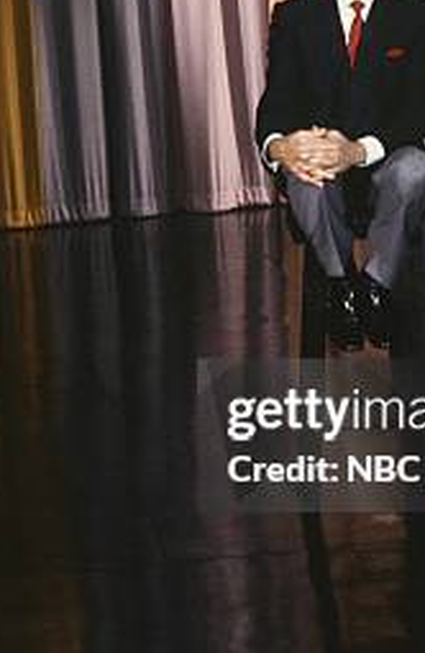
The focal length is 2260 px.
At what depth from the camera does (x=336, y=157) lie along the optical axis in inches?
200

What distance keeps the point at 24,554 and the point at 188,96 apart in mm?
5247

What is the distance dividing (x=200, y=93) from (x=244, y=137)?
254mm

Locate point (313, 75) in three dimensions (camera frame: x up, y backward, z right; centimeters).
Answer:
(59, -529, 24)

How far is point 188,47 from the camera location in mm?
9173

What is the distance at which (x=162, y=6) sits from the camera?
9.16 meters

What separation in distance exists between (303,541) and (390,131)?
54.5 inches

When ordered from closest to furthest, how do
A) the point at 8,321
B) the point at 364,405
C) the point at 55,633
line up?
the point at 55,633 → the point at 364,405 → the point at 8,321

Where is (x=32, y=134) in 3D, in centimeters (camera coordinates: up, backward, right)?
(78, -917, -73)

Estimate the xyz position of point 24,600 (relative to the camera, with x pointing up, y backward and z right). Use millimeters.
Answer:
(-461, -3876, -317)

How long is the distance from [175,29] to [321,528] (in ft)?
16.9

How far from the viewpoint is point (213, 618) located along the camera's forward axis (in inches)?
147

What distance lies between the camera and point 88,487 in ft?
15.2

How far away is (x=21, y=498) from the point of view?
4.56 meters

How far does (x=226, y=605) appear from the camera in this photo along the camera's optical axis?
3.80 metres

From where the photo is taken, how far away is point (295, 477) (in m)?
4.70

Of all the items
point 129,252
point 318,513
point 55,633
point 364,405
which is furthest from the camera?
point 129,252

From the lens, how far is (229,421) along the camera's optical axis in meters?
5.26

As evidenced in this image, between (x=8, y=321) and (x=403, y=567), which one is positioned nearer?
(x=403, y=567)

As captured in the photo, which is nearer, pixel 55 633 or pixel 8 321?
pixel 55 633

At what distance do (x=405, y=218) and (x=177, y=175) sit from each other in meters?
4.15

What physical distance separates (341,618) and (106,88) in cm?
575

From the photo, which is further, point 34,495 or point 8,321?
point 8,321
